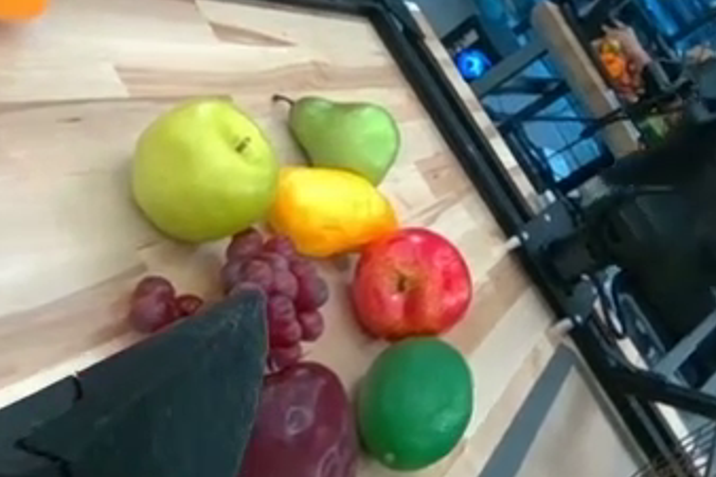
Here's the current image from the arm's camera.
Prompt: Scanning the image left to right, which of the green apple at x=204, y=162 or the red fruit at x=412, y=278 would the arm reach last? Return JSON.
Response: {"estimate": "the red fruit"}

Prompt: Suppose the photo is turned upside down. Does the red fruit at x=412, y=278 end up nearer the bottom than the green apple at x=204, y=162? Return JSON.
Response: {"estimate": "no"}

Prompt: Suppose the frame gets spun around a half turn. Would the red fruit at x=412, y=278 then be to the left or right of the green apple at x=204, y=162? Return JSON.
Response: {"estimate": "left"}

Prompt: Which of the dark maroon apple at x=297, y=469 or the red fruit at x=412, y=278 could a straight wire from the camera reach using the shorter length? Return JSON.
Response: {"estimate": "the dark maroon apple"}

